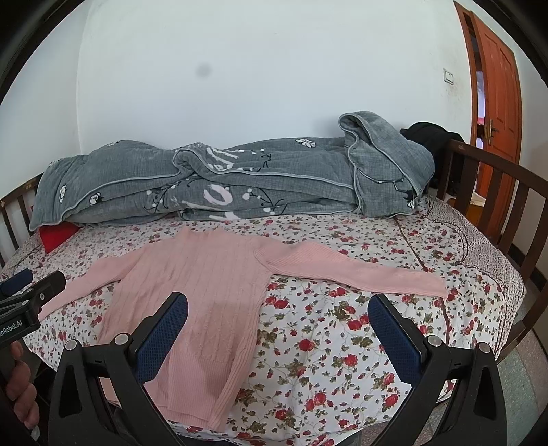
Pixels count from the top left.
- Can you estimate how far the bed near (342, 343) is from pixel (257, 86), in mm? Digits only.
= 969
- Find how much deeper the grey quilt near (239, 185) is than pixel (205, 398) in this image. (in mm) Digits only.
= 435
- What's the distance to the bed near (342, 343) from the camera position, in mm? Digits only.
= 275
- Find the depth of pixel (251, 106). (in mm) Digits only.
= 814
